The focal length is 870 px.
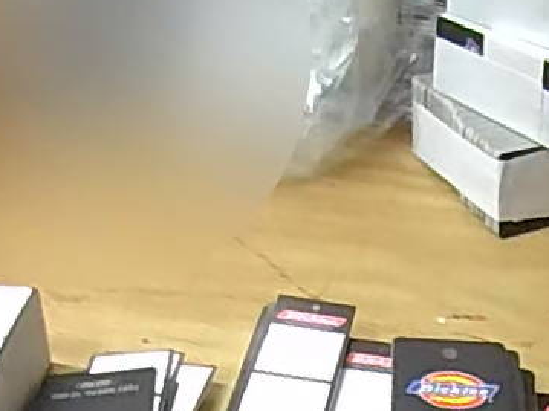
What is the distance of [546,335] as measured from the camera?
0.422m

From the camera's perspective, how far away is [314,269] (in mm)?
468

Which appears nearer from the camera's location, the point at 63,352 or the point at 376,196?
the point at 63,352

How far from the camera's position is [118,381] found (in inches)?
15.18

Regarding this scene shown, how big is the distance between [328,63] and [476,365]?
0.676 ft

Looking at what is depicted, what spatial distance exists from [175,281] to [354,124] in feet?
0.528

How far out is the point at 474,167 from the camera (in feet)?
1.645

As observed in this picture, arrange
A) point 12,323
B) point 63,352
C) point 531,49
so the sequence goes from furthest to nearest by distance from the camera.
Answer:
point 531,49, point 63,352, point 12,323

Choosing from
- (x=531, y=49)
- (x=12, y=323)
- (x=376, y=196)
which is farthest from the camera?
(x=376, y=196)

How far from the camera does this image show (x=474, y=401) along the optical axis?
0.349m

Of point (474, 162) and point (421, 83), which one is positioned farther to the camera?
point (421, 83)

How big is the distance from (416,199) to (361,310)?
0.113m

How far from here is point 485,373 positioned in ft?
1.187

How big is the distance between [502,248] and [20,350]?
26.1cm

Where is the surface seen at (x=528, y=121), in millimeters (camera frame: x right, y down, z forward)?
(142, -47, 480)

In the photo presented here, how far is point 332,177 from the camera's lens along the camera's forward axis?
1.805ft

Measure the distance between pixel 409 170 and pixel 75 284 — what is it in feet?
0.722

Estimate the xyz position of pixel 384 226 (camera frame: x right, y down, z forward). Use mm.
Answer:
(64, 12, 503)

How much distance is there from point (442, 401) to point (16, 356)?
0.582ft

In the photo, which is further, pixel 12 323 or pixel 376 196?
pixel 376 196

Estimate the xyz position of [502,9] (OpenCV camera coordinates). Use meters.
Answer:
(0.128, -0.110, 0.484)

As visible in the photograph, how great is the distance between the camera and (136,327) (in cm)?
43.7

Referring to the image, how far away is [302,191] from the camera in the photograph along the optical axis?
0.531 m
